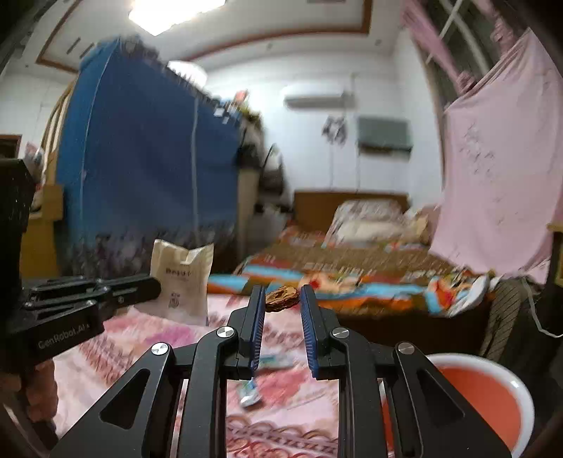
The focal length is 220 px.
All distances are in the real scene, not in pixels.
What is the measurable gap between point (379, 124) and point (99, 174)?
280.5cm

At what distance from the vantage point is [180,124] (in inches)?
43.93

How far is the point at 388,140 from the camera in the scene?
7.355 feet

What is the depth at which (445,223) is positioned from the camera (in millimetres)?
1352

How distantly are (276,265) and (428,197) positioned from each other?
177.5 cm

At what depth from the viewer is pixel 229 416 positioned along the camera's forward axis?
142 mm

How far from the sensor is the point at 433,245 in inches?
56.58

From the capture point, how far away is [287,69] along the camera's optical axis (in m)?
2.50

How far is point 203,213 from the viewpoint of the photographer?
1436 mm

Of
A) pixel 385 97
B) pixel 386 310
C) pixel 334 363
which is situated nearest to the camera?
pixel 334 363

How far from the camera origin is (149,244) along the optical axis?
3.151 ft

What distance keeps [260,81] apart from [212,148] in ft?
6.51

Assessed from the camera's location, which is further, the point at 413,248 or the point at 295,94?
the point at 295,94

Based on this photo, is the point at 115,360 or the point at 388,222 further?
the point at 388,222

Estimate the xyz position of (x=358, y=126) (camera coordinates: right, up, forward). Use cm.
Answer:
(99.0, 135.1, 232.4)

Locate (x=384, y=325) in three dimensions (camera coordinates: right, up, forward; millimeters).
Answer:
(328, -280, 574)

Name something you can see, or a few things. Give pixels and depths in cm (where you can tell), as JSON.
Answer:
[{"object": "blue-and-white wrapper", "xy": [251, 391], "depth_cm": 17.7}, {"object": "small brown dried peel", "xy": [282, 298]}]

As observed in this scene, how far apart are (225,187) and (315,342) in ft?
5.88
